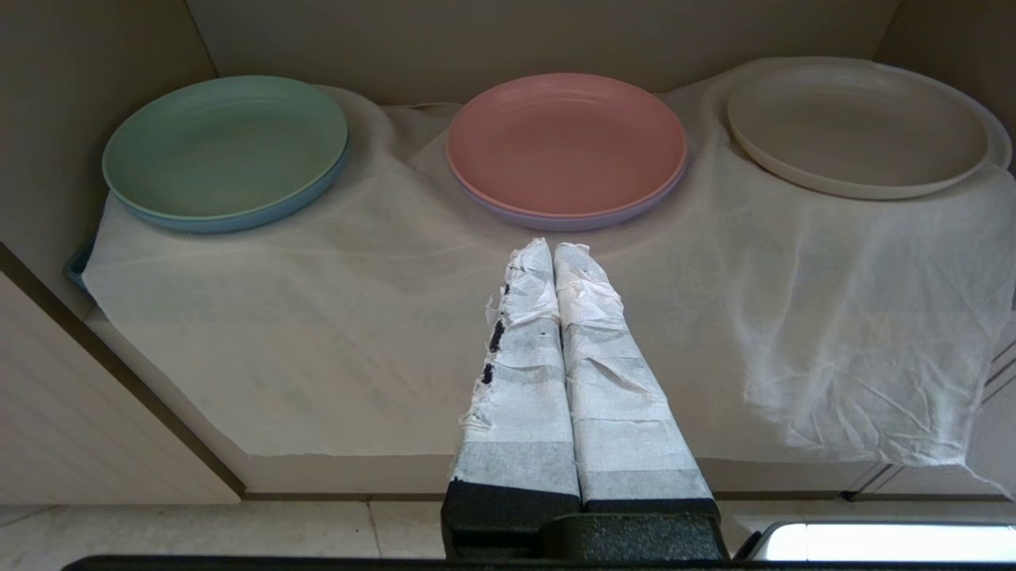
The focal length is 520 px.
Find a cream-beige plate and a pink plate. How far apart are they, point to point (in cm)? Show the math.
Cream-beige plate: pixel (858, 130), depth ≈ 46.4 cm
Pink plate: pixel (566, 143), depth ≈ 46.7 cm
Offset across the image ≈ 26.5 cm
Depth offset = 46.7 - 46.4 = 0.3 cm
Distance = √(offset across the image² + depth offset²) = √(26.5² + 0.3²) = 26.5 cm
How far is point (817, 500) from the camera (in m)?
0.69
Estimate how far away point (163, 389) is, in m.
0.51
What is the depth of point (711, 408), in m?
0.45
